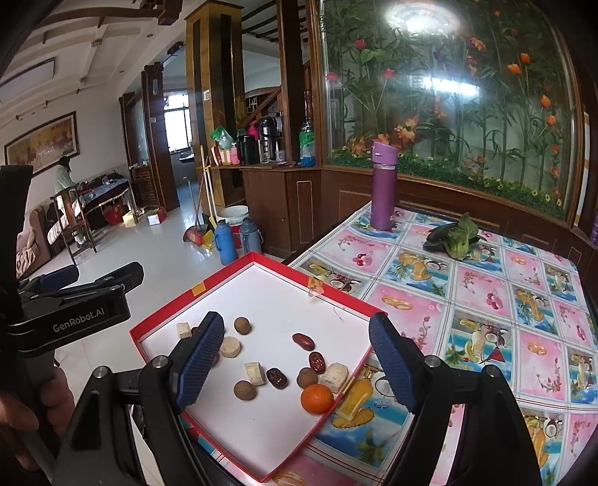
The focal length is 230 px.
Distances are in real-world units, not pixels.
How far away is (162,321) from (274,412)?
0.689ft

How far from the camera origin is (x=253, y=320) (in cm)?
31.4

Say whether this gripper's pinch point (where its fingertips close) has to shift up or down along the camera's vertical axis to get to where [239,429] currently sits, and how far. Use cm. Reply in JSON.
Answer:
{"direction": "down", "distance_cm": 14.7}

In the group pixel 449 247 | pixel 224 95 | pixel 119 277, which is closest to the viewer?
pixel 119 277

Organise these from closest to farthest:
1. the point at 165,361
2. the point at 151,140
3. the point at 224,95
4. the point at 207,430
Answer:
the point at 165,361
the point at 207,430
the point at 224,95
the point at 151,140

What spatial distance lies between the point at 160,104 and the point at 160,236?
210.5 centimetres

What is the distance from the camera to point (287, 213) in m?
1.62

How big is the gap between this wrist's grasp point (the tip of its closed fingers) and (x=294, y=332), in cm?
18.4

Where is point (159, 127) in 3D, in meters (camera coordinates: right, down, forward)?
(-2.077, -1.894, 2.653)

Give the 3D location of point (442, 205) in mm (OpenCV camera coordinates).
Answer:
(843, -273, 1120)

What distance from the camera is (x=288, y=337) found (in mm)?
291

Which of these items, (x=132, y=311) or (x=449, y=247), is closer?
(x=449, y=247)

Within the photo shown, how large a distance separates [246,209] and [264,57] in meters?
4.06

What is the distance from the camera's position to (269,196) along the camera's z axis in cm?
163.8

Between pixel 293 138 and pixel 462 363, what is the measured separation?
63.15 inches

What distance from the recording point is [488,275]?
36.7 cm

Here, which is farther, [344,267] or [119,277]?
[344,267]

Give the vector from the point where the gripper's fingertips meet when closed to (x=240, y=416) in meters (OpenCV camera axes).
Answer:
(-0.061, 0.138, 0.065)

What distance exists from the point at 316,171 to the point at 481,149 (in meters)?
1.11

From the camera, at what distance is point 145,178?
3.21 metres

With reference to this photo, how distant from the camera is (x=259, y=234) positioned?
1.74 m

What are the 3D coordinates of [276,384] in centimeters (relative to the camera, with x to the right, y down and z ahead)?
(-2.2, 14.4, 22.2)

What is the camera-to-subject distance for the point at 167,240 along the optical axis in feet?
7.56

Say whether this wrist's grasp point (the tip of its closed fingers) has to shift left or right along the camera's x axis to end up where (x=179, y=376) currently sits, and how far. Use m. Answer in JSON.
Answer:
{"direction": "left", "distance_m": 0.044}

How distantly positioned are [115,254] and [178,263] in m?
1.12

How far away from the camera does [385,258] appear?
1.494 ft

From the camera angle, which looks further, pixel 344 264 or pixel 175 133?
pixel 175 133
